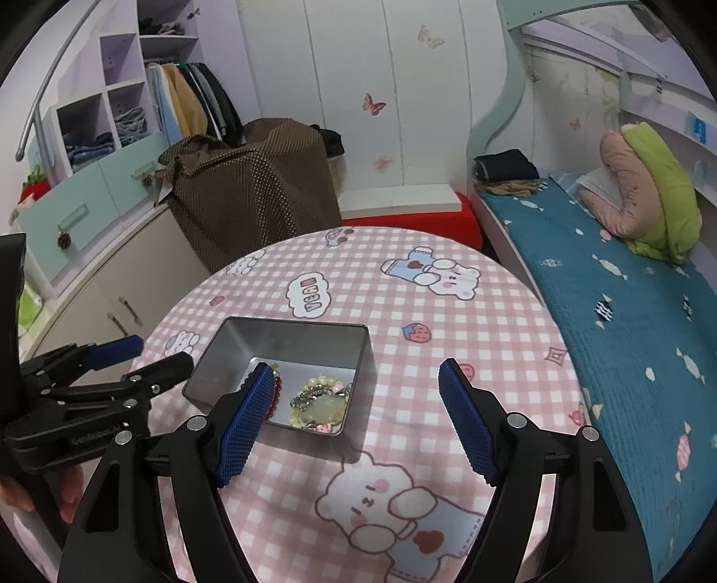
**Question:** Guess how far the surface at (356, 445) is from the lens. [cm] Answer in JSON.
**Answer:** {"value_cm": 18.7}

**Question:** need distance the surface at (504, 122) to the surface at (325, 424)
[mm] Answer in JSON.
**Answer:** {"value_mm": 1638}

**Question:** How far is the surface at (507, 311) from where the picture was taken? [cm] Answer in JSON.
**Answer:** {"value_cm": 28.8}

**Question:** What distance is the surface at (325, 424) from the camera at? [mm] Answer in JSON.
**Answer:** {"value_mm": 222}

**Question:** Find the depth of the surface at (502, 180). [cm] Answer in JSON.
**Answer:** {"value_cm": 113.6}

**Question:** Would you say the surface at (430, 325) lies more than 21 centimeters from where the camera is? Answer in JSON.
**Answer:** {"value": true}

